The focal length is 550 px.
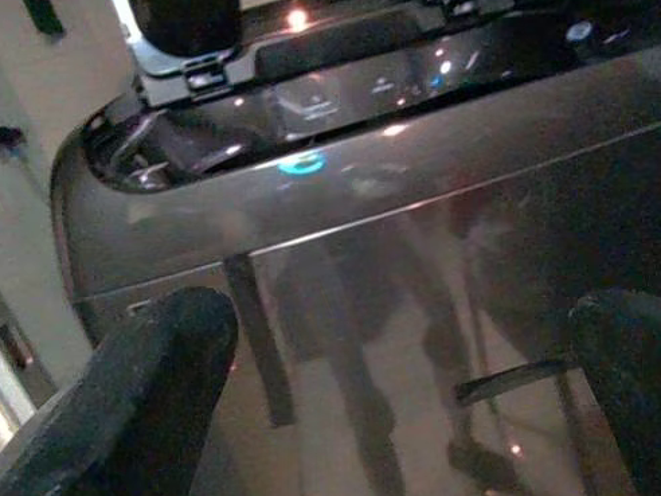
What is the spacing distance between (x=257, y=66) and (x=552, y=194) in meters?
0.425

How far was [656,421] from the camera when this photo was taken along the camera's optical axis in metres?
0.075

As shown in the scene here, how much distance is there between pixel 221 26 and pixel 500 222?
431 millimetres

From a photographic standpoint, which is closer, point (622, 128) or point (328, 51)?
point (622, 128)

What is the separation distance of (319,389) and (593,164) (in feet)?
0.770

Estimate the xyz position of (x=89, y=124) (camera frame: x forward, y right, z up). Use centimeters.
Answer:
(42.9, -18.3, 9.4)

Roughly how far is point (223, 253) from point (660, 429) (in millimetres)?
284

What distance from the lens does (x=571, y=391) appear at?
40.2 cm

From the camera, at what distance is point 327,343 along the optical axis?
1.180 ft

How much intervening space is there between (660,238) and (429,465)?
237mm

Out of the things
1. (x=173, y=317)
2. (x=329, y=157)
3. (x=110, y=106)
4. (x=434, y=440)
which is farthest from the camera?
(x=110, y=106)

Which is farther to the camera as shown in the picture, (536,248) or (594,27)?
(594,27)

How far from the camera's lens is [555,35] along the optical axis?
2.011 ft

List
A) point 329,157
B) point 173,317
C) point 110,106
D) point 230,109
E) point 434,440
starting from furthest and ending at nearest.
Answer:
point 230,109 → point 110,106 → point 434,440 → point 329,157 → point 173,317

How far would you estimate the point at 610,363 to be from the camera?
0.284ft

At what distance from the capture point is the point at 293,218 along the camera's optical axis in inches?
13.08

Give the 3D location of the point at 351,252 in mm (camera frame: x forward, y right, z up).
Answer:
(341, 13, -3)

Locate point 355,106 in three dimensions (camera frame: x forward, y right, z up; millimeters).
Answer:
(710, 33, 182)

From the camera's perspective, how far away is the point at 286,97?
68.5cm

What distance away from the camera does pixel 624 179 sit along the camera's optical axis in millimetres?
354

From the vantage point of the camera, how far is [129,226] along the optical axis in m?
0.330

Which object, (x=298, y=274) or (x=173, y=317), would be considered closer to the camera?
(x=173, y=317)

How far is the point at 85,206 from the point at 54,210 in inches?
1.06
